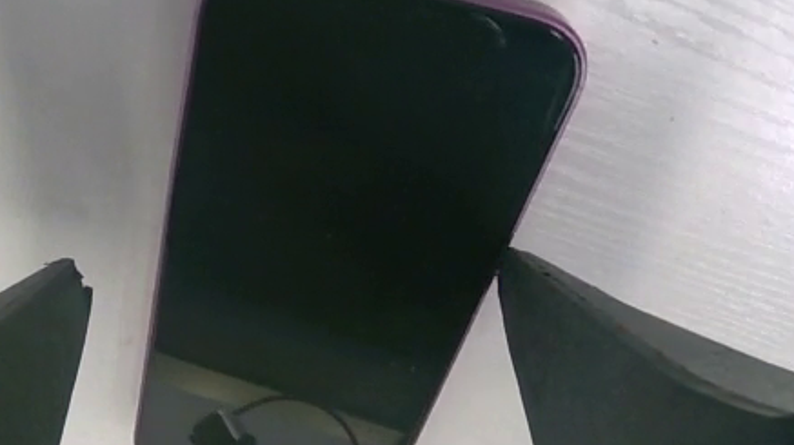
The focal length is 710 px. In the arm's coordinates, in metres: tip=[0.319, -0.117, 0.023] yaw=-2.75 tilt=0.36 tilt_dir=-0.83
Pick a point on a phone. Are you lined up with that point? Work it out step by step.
Phone: at (351, 211)
Where the gripper would land: (294, 253)
Gap right in the image ≈ 0.012 m
Gap up in the image ≈ 0.011 m
Image right, in the arm's axes = (cos(yaw), sin(yaw)) = (cos(-2.75), sin(-2.75)) = (-0.924, -0.382)
Image up, in the arm's axes = (-sin(yaw), cos(yaw)) = (0.382, -0.924)
Move = gap right × image right + gap up × image up = 0.012 × (-0.924, -0.382) + 0.011 × (0.382, -0.924) = (-0.007, -0.015) m
Target = tip + move = (0.319, -0.117) + (-0.007, -0.015) = (0.312, -0.132) m
Length of the move = √((-0.007)² + (-0.015)²) = 0.017 m
Lined up (within 0.02 m)? 0.017 < 0.02, so yes
